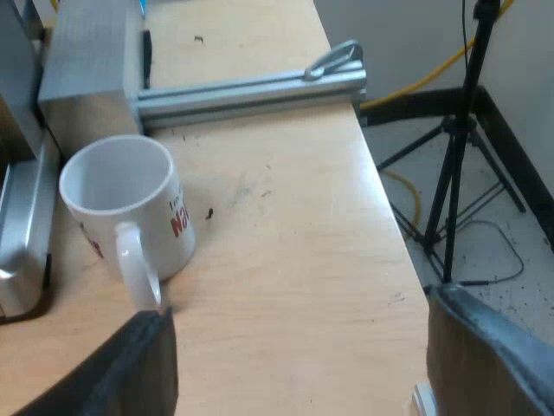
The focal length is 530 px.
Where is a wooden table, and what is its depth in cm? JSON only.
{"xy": [286, 260], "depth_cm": 44.4}
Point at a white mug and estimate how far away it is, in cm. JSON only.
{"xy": [130, 212], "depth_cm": 36.7}
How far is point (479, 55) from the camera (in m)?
0.905
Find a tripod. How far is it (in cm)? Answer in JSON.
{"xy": [454, 165], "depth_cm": 108.7}
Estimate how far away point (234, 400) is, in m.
0.367
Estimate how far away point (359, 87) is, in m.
0.573
